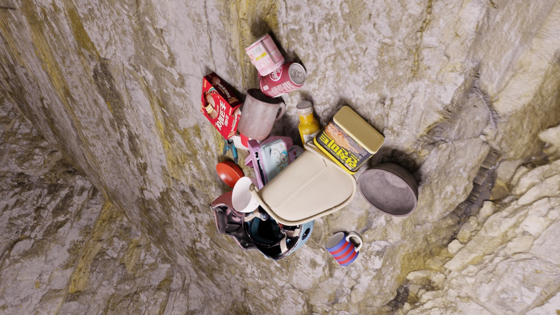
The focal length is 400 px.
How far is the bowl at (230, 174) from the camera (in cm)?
142.3
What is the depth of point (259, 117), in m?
0.978
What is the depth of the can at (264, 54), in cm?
92.7
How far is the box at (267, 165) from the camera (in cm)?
108.0
